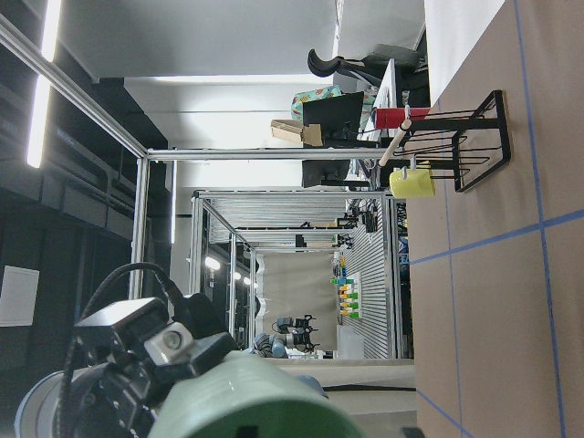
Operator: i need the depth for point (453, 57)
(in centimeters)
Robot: About 126.7 centimeters.
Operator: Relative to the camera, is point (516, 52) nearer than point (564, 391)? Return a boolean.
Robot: False
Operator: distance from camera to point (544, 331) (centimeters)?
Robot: About 62.3 centimeters.
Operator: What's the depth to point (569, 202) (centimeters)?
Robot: About 55.7 centimeters.
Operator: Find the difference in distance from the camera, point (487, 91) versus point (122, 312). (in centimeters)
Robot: About 58.4 centimeters.
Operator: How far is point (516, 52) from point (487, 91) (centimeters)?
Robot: About 11.6 centimeters.
